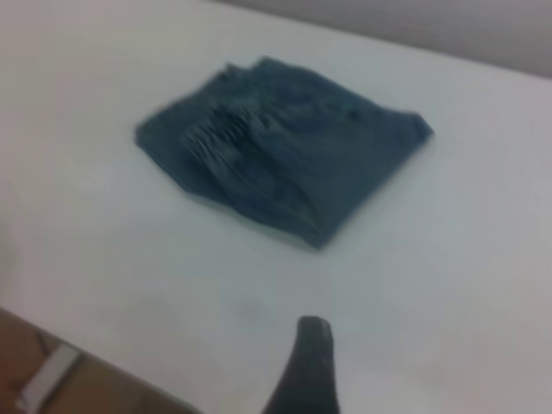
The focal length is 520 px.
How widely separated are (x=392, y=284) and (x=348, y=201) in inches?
4.03

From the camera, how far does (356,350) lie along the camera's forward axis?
1.552 feet

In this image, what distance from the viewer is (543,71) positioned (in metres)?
0.743

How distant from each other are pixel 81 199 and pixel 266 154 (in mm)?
221

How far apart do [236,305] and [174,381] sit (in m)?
0.089

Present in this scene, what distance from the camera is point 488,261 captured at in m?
0.525

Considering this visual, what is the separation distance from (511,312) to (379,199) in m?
0.173

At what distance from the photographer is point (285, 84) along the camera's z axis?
27.12 inches

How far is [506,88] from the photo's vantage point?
695mm

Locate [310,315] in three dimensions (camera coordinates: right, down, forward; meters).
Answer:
(0.037, 0.099, 0.497)

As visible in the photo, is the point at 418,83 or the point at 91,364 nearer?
the point at 91,364

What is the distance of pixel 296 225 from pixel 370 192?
0.092 meters

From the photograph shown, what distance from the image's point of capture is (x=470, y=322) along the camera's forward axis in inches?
19.16

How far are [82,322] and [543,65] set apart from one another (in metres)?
0.682

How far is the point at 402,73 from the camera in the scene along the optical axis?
2.396 ft

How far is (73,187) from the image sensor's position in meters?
0.618

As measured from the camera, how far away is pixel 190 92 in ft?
2.362

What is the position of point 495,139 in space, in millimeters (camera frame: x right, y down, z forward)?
(268, -87, 635)

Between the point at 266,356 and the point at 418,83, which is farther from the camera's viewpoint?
the point at 418,83

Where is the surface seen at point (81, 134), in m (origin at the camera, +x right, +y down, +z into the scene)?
(-0.244, -0.099, 0.677)

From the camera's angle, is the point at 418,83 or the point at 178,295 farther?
the point at 418,83
